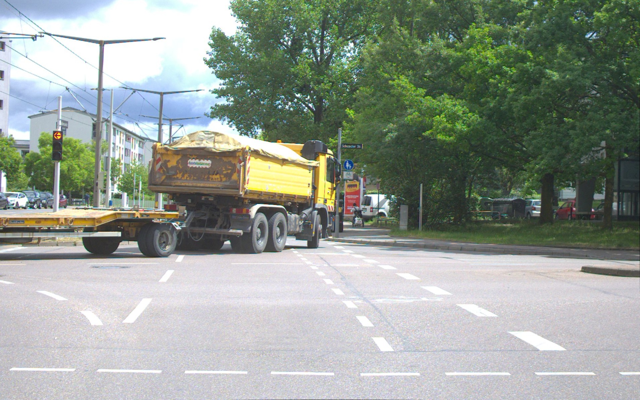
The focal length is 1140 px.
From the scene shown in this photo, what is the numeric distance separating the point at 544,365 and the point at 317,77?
70.2 m

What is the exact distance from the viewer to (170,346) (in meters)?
10.7

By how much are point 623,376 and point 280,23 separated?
7214 cm

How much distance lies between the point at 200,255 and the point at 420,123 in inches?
698

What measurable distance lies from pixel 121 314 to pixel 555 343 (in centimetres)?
513

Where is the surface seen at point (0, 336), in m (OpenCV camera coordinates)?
(-3.10, 1.36, 11.18)

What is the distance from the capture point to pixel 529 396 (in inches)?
328

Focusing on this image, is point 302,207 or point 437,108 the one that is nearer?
point 302,207

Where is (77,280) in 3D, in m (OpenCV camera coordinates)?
(-3.91, 1.37, 18.58)

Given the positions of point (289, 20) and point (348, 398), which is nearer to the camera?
point (348, 398)

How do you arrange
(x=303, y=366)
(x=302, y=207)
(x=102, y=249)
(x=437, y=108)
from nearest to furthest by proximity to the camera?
(x=303, y=366)
(x=102, y=249)
(x=302, y=207)
(x=437, y=108)

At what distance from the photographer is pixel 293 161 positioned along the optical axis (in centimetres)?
3051

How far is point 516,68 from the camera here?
41.1 metres

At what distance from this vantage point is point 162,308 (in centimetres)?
1412

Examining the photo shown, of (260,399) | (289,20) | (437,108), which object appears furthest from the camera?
(289,20)

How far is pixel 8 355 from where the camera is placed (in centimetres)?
1000

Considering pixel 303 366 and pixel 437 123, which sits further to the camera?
pixel 437 123

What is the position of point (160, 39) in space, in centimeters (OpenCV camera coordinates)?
(-835, -824, 6070)

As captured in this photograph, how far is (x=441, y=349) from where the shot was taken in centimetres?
1086

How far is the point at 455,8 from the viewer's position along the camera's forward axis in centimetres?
4905

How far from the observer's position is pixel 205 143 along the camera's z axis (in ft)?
93.5

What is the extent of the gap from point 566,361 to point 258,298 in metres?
6.31

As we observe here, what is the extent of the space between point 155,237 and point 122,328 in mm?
13838
